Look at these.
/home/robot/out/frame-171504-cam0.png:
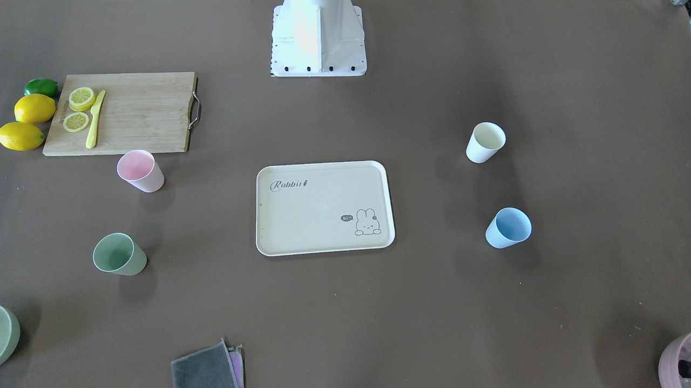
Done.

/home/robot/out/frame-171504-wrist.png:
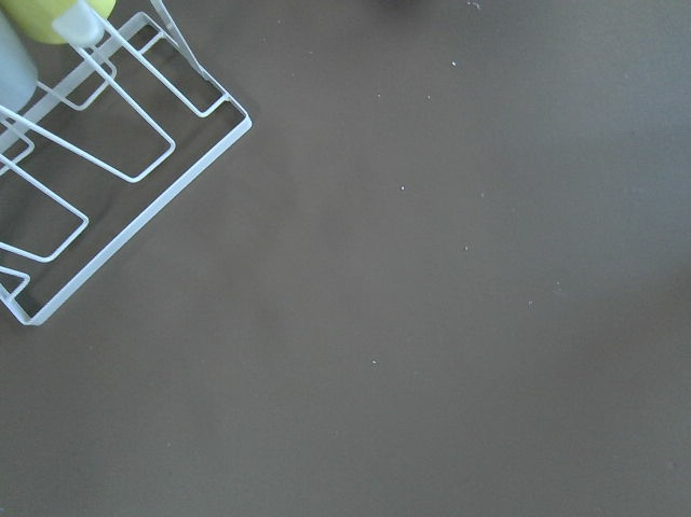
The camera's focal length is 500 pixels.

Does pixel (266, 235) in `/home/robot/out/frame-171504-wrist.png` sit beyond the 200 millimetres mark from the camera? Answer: Yes.
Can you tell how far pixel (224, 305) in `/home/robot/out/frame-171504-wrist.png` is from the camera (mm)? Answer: 372 millimetres from the camera.
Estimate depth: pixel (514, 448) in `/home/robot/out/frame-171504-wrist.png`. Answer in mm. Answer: Estimated at 344 millimetres.
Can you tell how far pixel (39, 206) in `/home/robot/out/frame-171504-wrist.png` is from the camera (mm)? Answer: It's 393 millimetres away.
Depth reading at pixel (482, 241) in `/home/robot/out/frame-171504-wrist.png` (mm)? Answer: About 371 millimetres from the camera.
